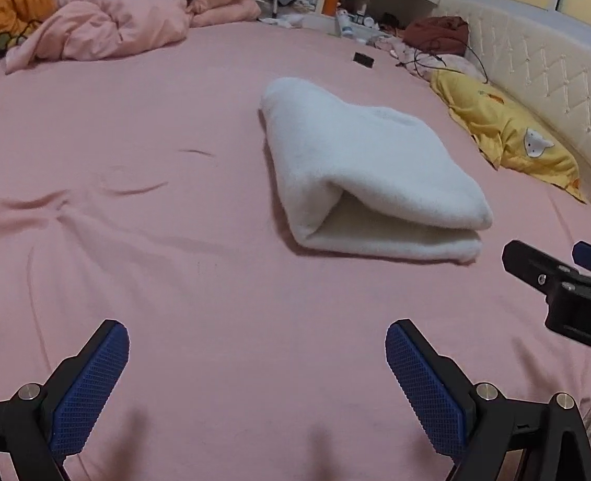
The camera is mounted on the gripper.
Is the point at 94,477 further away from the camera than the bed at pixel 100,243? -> No
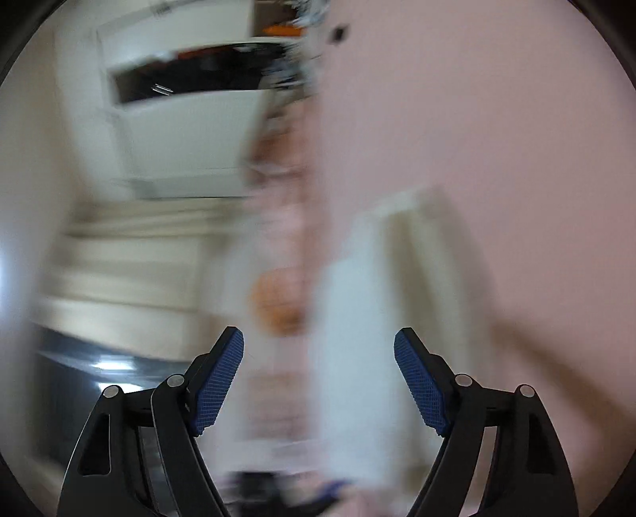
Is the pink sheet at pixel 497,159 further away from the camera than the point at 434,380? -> Yes
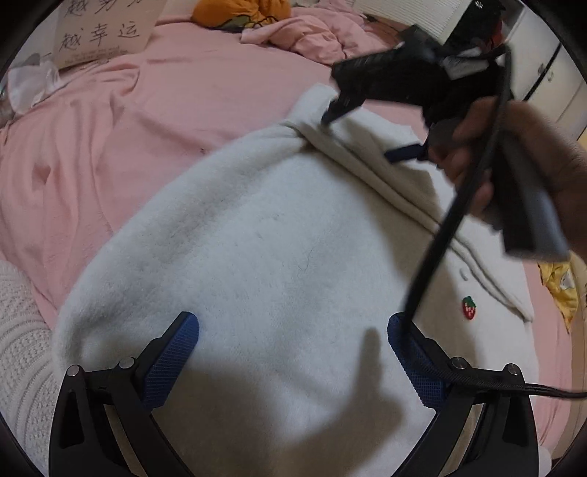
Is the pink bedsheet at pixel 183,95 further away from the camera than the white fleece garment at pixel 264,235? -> Yes
